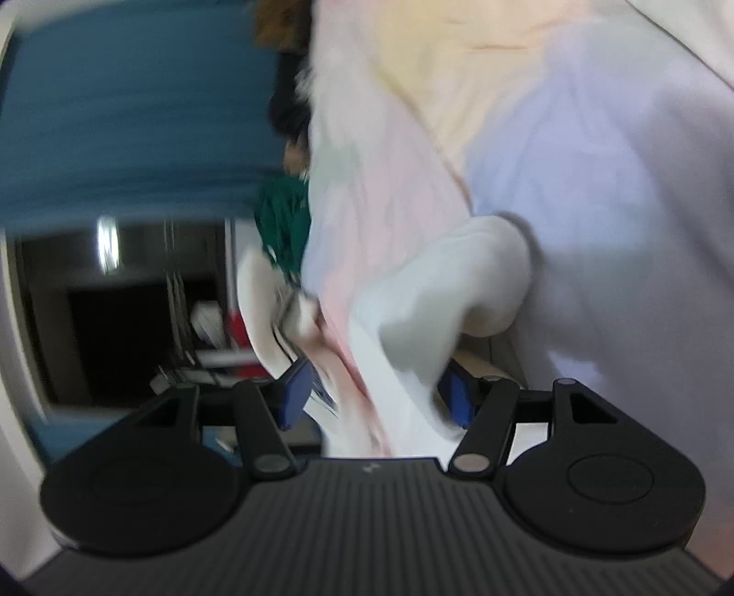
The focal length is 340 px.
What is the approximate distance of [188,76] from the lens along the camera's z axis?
126.0cm

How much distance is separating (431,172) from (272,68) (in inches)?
64.25

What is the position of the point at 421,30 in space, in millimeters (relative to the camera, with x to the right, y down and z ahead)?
(42, -240, 250)

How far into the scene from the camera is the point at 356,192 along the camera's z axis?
385 mm

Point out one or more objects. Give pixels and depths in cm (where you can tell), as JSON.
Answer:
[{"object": "pastel bedding", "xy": [528, 115], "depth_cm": 16.1}, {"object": "rounded white cuff", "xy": [486, 275]}]

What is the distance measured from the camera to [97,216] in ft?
4.11

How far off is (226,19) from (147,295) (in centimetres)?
162.4

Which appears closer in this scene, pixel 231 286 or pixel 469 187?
pixel 469 187

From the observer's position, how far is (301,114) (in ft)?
3.58

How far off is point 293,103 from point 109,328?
1.77 metres

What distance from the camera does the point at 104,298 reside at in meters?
1.63

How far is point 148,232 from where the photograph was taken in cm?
161.5

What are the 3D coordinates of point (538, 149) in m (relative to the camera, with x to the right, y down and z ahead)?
(0.085, -0.074, 0.155)

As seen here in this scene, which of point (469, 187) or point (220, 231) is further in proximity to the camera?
point (220, 231)

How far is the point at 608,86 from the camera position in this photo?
0.11 m

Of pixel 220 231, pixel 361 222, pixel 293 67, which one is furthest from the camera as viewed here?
pixel 220 231

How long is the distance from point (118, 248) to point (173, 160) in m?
0.66

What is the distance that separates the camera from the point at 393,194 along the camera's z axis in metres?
0.31
